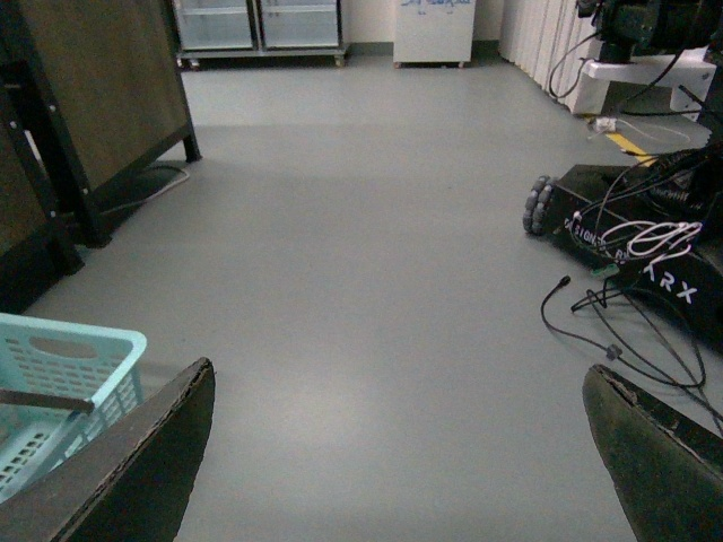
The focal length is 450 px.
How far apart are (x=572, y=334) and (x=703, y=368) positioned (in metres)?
0.213

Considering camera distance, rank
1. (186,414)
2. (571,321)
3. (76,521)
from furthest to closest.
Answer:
1. (571,321)
2. (186,414)
3. (76,521)

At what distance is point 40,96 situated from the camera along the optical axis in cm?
100.4

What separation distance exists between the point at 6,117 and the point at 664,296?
1.358 metres

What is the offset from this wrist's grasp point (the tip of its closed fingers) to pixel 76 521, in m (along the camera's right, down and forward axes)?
(-0.046, 0.010, -0.042)

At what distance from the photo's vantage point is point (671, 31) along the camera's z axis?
0.922 meters

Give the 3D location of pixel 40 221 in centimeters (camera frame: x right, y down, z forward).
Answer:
(-72.8, -12.4, 100.7)

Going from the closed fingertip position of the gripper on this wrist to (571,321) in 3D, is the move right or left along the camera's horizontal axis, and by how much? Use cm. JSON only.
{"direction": "right", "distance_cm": 41.6}

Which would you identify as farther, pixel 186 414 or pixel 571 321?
pixel 571 321

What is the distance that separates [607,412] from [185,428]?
83 mm

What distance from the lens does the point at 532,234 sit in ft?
3.919

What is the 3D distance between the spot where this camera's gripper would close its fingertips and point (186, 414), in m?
0.044

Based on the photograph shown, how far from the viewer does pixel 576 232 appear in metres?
1.016

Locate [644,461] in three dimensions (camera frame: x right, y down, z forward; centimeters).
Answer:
(5.1, 3.4, 8.1)

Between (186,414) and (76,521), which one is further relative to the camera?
(186,414)

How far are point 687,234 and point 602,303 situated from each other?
0.208m

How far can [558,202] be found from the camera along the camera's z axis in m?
1.064

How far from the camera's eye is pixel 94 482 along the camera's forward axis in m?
0.064

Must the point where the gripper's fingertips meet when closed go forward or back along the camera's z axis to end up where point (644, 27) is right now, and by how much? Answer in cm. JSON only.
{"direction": "forward", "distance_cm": 88.2}

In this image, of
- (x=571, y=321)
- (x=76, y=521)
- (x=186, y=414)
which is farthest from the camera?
(x=571, y=321)

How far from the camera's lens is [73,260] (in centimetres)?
111.0

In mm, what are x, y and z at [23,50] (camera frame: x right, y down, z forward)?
(-730, -488, 962)

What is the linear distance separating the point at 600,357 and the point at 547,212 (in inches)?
16.68

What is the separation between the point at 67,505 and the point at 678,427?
3.76 inches

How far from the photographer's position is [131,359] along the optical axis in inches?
23.33

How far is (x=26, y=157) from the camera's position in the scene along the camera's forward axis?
3.169 ft
